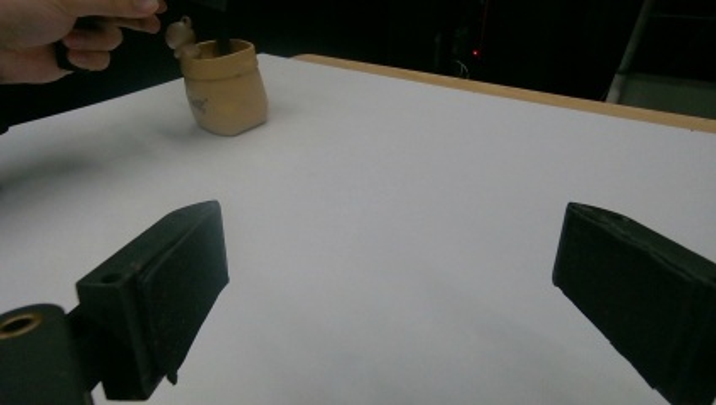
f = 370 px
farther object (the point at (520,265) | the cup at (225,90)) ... cup at (225,90)
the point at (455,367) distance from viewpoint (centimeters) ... 16
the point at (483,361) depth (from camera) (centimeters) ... 16
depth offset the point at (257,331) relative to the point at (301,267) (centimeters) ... -3
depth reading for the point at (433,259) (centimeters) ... 21
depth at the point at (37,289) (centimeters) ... 21
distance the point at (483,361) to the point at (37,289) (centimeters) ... 25
